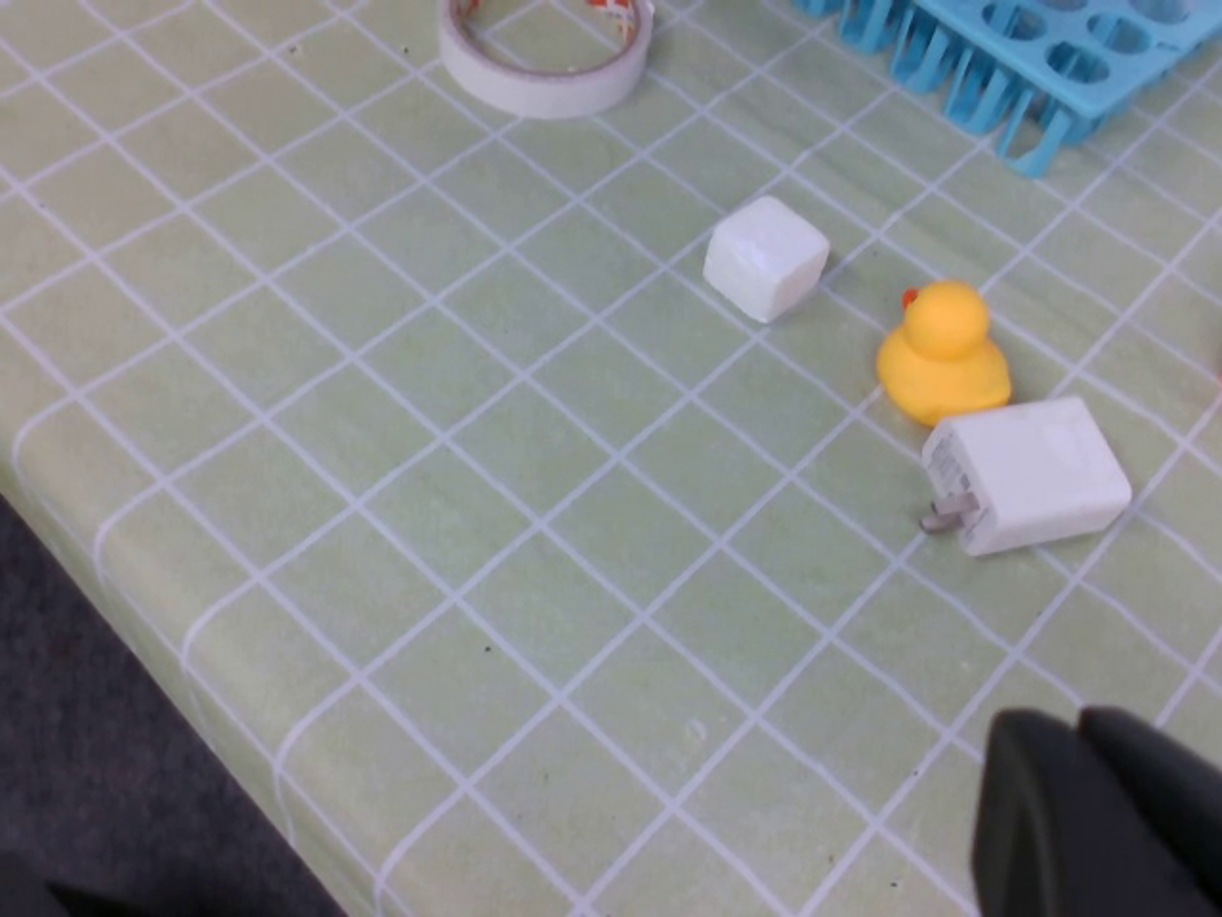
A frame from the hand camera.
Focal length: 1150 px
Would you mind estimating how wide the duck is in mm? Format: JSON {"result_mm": 42}
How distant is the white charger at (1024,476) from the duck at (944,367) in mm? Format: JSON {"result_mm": 53}
